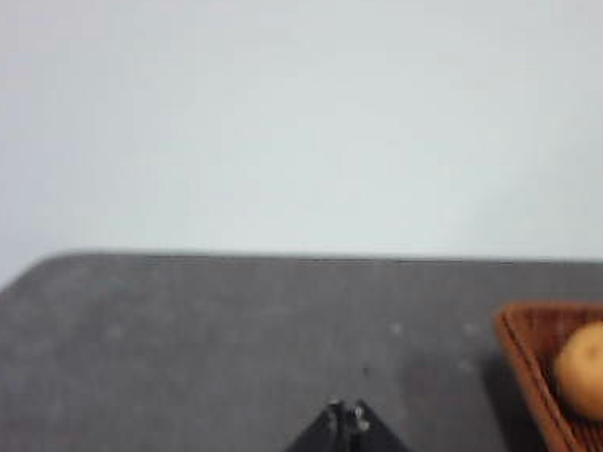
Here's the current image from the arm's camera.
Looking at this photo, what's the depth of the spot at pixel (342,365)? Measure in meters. 0.545 m
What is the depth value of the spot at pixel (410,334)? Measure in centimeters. 60.1 cm
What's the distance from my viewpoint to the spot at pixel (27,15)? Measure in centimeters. 72.2 cm
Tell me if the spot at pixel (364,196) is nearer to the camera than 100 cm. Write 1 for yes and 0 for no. 1
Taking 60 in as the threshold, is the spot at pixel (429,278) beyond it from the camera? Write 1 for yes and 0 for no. 0
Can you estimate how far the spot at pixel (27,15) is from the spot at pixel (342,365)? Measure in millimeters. 458 mm
